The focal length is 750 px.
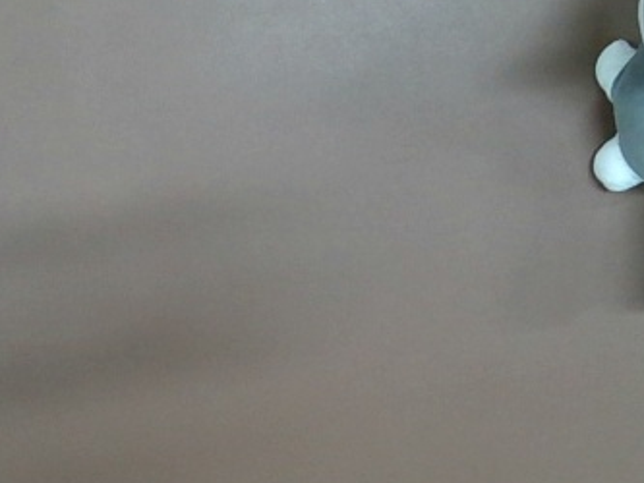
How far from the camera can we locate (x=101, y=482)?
618 mm

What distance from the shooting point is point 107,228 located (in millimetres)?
579

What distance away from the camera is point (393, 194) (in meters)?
0.596

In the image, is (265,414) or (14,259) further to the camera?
(265,414)

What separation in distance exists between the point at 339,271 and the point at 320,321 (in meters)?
0.044

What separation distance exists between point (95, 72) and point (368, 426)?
360 millimetres

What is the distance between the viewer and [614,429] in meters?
0.651

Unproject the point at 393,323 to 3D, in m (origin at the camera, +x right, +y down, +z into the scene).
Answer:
(0.057, 0.067, 0.616)

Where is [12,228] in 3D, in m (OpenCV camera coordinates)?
(-0.244, -0.010, 0.572)

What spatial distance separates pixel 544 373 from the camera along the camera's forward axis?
63.5cm

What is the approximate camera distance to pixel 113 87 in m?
0.560

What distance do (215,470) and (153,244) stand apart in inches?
7.96

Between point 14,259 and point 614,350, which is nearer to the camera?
point 14,259

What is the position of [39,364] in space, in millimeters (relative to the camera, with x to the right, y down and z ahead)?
(-233, 101, 594)

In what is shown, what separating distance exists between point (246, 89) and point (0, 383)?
1.027 ft

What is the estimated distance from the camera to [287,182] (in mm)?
586

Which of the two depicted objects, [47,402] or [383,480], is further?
[383,480]

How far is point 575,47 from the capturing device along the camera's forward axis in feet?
1.924

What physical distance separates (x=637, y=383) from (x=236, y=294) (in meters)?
0.343

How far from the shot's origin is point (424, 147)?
0.591 metres

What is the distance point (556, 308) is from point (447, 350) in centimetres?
9.4
